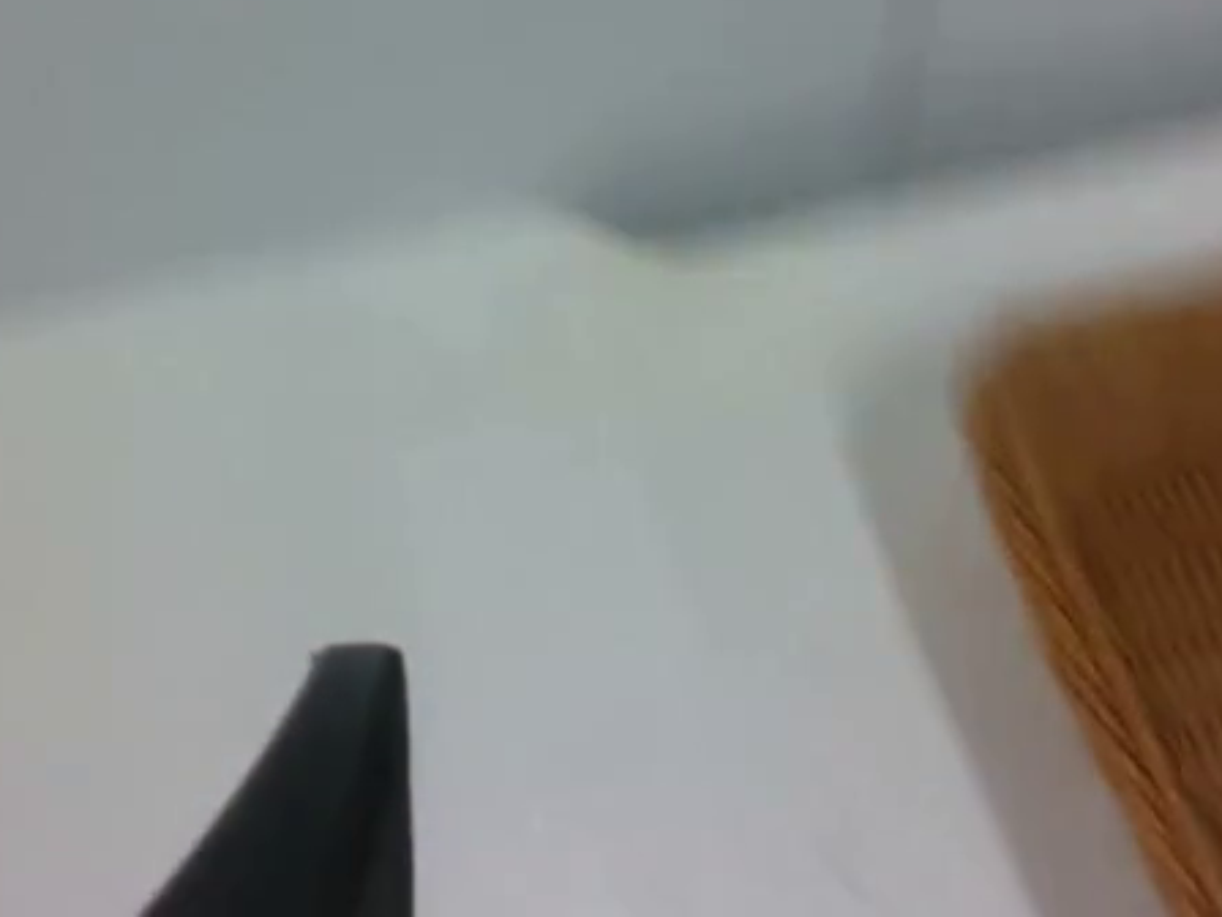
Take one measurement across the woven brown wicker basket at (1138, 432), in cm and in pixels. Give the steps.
Real size ≈ 15.2 cm
Opposite edges: (1140, 307), (1140, 836)
Apparent size = 836 − 307 = 529 px
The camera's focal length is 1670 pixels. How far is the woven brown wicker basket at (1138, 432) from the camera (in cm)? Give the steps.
Distance from the camera = focal length × real size / apparent size = 1670 × 15.2 / 529 = 48.0 cm
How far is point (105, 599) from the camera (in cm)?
53.5
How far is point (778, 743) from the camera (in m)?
0.50
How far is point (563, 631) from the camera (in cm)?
52.0
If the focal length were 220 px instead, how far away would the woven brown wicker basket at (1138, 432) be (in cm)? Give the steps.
Distance from the camera = focal length × real size / apparent size = 220 × 15.2 / 529 = 6.3 cm
